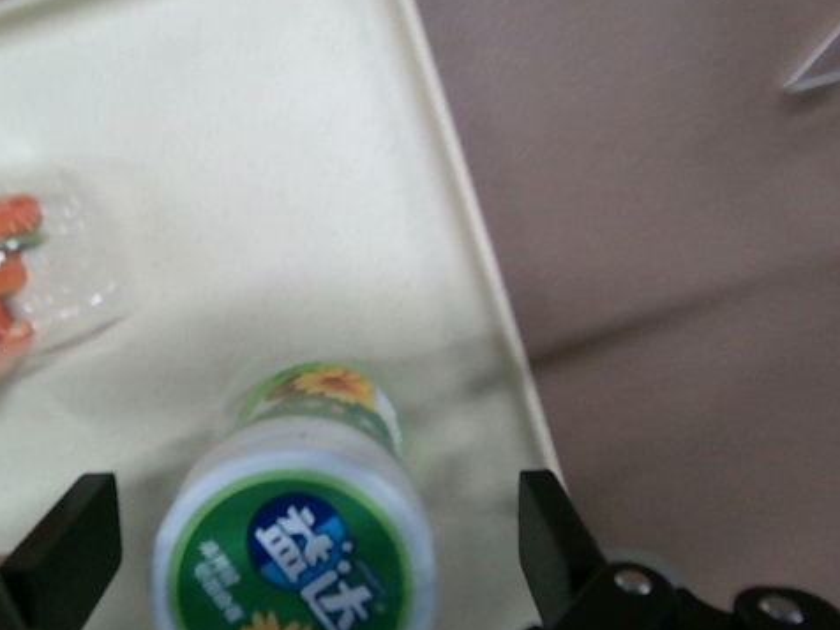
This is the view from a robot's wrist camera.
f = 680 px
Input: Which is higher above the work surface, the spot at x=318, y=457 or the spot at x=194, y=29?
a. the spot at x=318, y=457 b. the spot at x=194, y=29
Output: a. the spot at x=318, y=457
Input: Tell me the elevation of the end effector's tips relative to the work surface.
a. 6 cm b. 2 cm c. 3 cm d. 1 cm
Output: a. 6 cm
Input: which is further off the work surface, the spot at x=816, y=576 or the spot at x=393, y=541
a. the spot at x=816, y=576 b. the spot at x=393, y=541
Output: b. the spot at x=393, y=541
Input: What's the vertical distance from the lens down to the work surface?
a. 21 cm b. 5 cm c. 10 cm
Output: a. 21 cm
